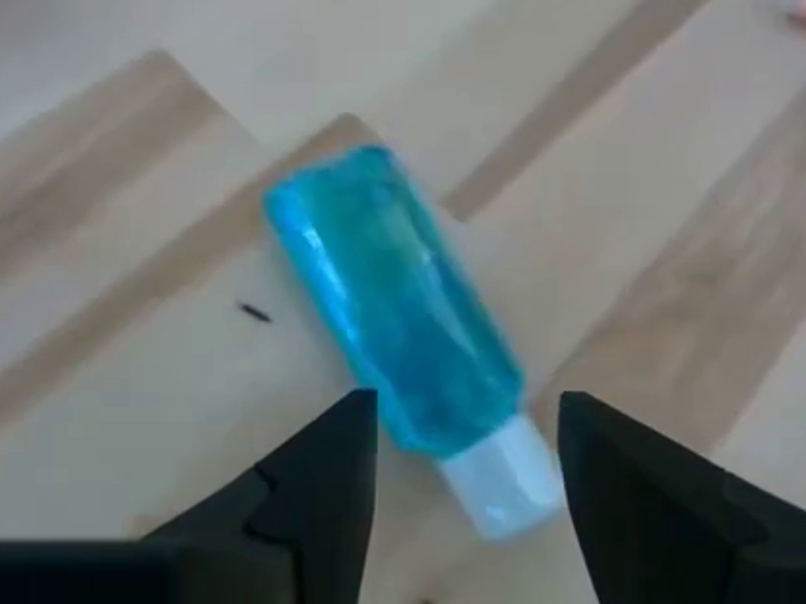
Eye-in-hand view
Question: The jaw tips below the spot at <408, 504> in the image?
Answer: No.

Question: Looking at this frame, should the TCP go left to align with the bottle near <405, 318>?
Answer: yes

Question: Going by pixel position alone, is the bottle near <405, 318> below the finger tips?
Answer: No.

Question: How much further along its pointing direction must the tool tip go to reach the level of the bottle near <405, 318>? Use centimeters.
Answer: Close to 3.0 cm.

